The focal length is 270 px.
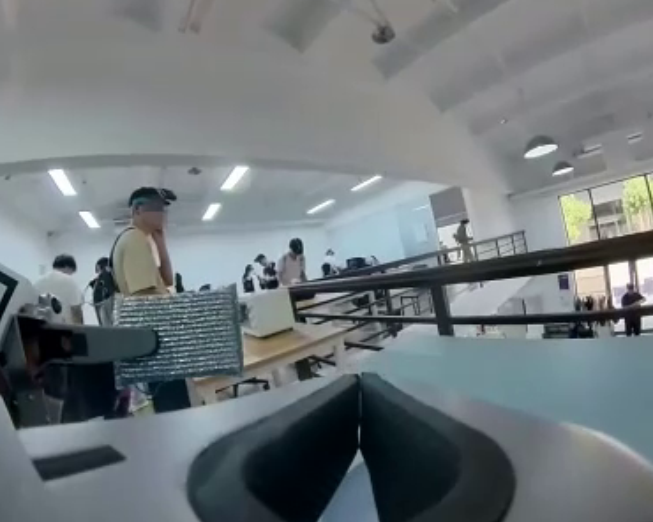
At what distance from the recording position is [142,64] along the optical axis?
173.3 cm

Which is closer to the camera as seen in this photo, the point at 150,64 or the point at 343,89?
the point at 150,64

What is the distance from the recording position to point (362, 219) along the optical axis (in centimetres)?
630.6

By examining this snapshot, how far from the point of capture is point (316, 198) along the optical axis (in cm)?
626.9

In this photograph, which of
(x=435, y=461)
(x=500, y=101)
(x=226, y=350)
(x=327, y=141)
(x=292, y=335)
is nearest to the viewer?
(x=435, y=461)

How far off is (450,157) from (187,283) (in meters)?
6.035

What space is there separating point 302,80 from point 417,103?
224.0 cm

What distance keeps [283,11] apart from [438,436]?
11.048 feet

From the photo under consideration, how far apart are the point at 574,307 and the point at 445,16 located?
730.9 cm

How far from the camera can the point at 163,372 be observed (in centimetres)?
22.8

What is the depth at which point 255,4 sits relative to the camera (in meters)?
1.953

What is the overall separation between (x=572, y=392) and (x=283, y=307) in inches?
60.39

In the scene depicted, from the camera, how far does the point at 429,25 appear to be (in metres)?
2.467

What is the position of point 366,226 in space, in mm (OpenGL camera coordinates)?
(943, 822, -6258)

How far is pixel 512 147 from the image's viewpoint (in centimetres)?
500.0

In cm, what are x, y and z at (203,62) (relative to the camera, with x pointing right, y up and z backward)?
(-119.6, 181.6, -203.7)

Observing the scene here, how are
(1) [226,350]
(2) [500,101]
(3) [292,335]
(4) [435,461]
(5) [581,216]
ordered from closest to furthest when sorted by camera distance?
(4) [435,461], (1) [226,350], (3) [292,335], (2) [500,101], (5) [581,216]

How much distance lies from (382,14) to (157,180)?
4530 mm

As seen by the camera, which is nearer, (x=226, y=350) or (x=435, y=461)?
(x=435, y=461)

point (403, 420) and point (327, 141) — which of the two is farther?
point (327, 141)

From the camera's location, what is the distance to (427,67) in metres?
3.170

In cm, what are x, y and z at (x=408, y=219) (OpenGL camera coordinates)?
(179.8, 91.0, -560.9)

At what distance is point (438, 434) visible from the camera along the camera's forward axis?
6.5 cm
